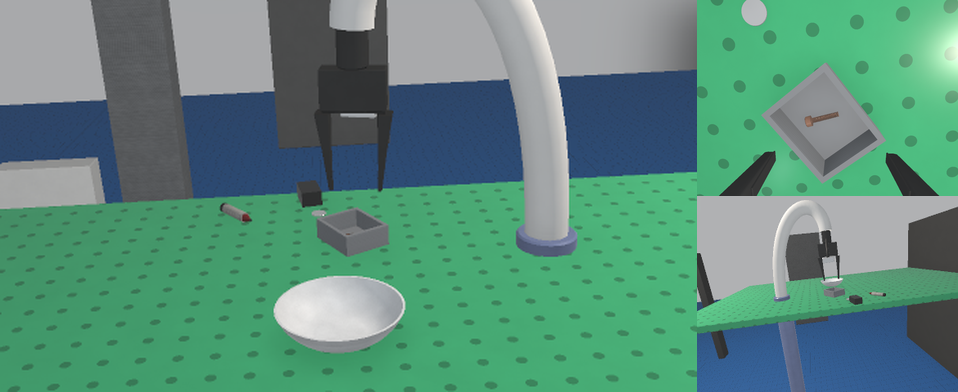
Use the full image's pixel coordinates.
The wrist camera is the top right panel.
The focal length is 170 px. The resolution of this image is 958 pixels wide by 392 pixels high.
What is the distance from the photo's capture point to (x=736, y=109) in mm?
192

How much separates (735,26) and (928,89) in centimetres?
21.0

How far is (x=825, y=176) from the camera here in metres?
0.17

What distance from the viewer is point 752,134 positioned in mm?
197

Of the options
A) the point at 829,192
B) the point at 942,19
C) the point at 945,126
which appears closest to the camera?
the point at 942,19

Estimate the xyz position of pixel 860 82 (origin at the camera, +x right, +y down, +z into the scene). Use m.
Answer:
(0.035, -0.016, 0.180)

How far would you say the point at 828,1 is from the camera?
165 mm

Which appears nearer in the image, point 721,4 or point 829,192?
point 721,4

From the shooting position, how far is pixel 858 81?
18.0 centimetres

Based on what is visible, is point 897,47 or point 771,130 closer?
point 897,47

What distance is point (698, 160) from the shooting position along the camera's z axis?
0.681 ft

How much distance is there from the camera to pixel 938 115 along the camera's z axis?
0.18 meters

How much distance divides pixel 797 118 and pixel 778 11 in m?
0.11

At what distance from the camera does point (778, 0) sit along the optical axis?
167 millimetres

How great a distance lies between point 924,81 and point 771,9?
17.1 centimetres

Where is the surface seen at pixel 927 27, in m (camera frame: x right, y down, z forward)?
(0.097, -0.069, 0.166)

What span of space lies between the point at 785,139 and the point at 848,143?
7.1 centimetres
